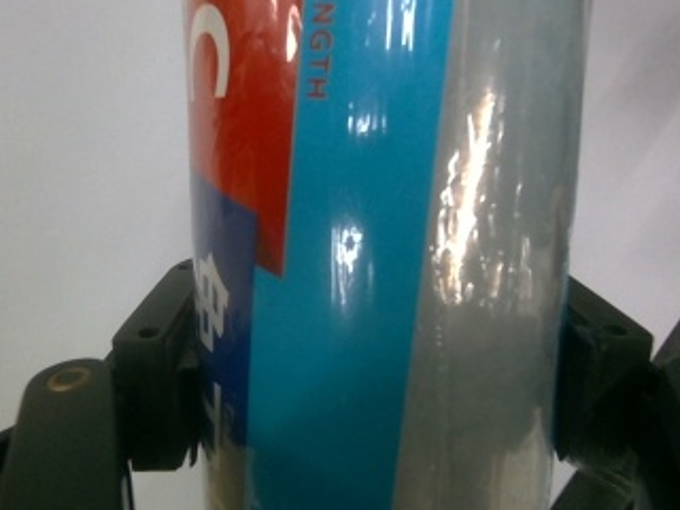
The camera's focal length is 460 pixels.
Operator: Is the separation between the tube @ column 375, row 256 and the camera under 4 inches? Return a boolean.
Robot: True
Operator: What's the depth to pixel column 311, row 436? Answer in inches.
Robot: 2.4 inches
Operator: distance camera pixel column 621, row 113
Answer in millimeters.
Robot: 302 millimeters
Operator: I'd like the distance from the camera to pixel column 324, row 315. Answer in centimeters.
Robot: 5.8 centimeters
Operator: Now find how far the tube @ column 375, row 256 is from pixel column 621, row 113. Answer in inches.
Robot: 12.4 inches
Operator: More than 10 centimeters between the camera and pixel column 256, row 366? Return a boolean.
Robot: False
